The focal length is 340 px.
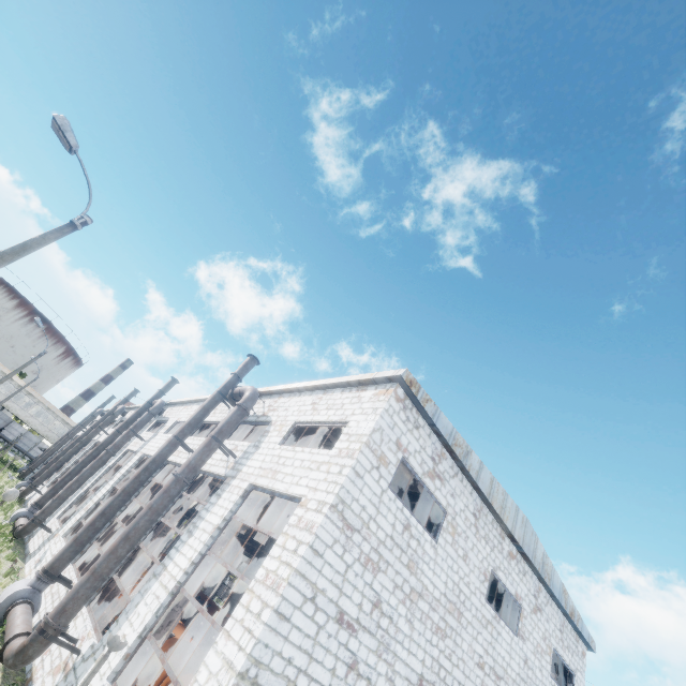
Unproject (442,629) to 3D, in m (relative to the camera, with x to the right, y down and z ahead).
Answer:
(2.90, 8.38, 10.02)

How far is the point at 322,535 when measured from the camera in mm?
7805

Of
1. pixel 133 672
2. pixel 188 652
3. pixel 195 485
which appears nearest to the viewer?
pixel 133 672

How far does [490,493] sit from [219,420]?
41.7ft

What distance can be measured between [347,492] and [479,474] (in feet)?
20.2

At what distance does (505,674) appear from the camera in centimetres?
1184

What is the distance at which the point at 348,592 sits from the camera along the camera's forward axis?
804cm

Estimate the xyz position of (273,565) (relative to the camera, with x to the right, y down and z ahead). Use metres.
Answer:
(-1.54, 4.96, 7.65)

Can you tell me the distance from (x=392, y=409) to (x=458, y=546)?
5308 mm

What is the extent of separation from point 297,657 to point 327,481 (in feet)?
11.2

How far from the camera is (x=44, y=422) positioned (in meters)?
68.1

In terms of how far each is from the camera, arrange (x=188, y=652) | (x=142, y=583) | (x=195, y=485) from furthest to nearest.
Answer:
(x=142, y=583) → (x=195, y=485) → (x=188, y=652)

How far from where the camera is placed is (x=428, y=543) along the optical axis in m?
10.2

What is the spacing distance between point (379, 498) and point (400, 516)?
101 centimetres

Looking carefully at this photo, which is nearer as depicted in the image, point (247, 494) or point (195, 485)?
point (247, 494)

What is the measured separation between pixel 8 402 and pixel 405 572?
194ft

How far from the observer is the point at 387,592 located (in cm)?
884

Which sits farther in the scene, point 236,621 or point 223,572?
point 223,572

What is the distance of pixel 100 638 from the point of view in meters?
9.48

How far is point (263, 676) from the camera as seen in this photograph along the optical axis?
6434mm

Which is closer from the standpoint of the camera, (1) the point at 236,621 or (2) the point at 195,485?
(1) the point at 236,621

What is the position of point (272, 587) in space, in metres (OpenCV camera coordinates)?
(-1.47, 5.13, 7.18)

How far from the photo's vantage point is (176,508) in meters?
14.1
